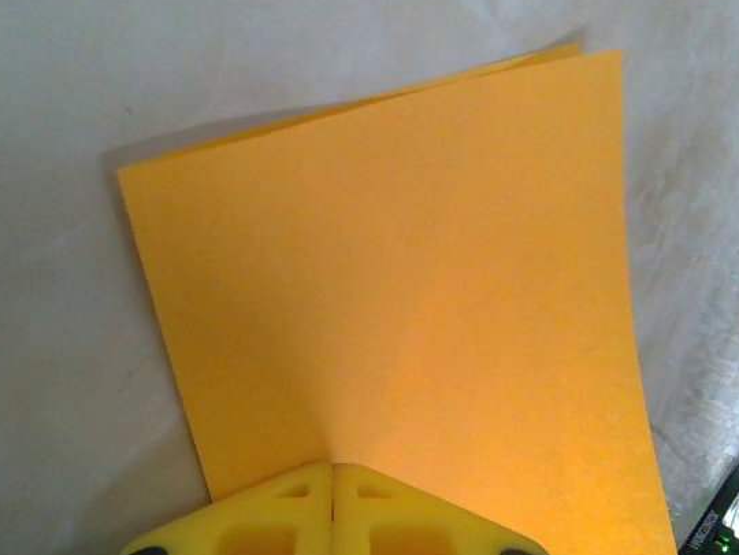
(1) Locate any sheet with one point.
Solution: column 419, row 277
